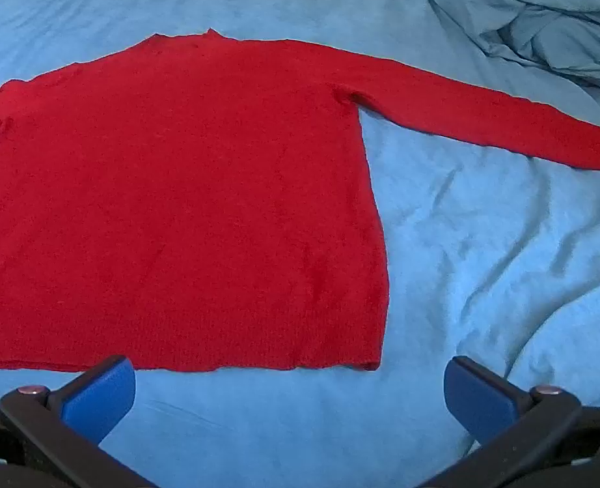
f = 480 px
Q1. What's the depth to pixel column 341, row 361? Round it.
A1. 34 centimeters

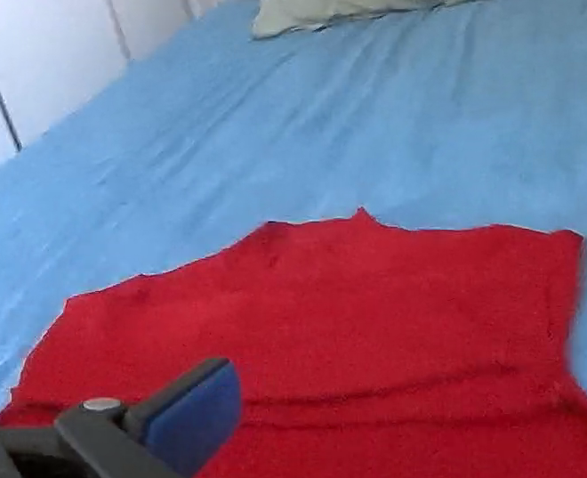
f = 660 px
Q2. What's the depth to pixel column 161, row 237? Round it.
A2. 68 centimeters

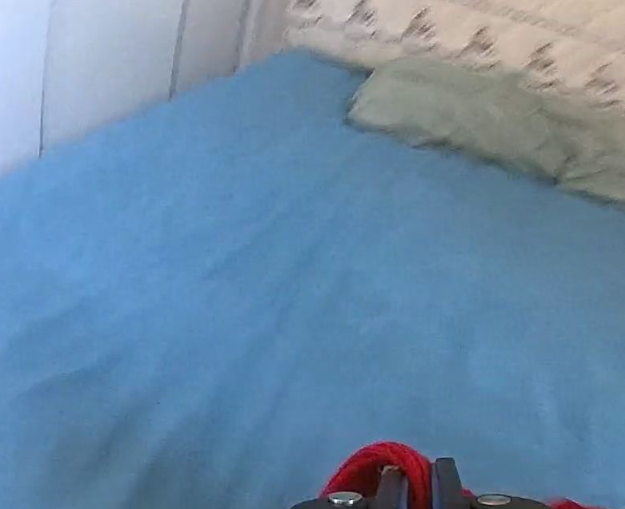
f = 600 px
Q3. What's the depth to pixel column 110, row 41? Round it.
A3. 110 centimeters

